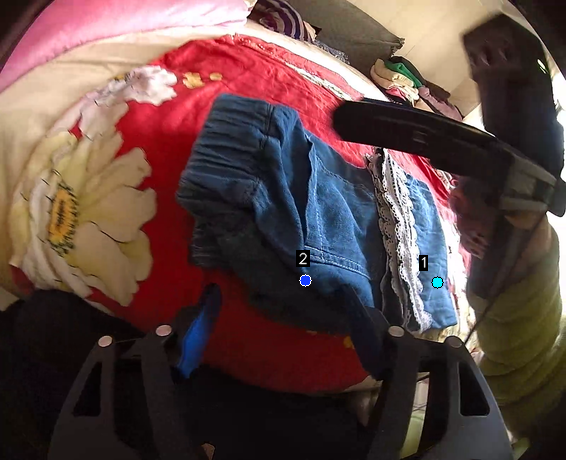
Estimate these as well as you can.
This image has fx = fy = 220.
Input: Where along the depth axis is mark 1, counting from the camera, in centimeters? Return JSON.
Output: {"answer_cm": 22.5}
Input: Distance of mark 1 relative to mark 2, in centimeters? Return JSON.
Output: {"answer_cm": 22.5}
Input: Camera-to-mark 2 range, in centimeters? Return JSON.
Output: {"answer_cm": 11.1}
